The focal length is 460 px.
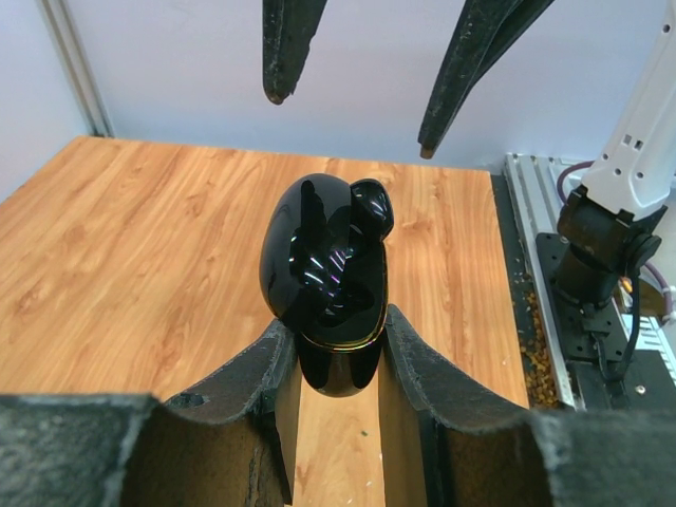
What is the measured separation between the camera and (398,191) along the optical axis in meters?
0.689

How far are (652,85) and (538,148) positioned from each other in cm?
40.5

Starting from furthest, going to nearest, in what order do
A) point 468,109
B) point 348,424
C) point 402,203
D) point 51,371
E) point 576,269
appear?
point 468,109
point 402,203
point 576,269
point 51,371
point 348,424

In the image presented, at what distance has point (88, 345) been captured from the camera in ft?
1.574

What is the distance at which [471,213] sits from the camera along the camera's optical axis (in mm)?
650

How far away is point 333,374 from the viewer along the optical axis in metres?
0.110

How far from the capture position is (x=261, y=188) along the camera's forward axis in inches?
27.19

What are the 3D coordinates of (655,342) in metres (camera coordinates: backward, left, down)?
(-0.484, -0.346, 0.097)

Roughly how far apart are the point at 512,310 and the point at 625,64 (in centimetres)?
42.0

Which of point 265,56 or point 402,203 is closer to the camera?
point 265,56

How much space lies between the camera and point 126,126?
83.9 cm

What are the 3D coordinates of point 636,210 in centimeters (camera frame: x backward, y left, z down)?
(-40.8, -27.3, -3.9)

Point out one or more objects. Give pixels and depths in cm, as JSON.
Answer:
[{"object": "open black case", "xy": [326, 280], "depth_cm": 11.0}]

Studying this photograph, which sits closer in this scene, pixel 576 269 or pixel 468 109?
pixel 576 269

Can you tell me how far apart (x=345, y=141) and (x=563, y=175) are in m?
0.361

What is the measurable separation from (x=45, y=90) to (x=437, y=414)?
2.798 ft

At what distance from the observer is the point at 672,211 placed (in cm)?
65.8

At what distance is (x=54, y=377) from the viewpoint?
0.453 m
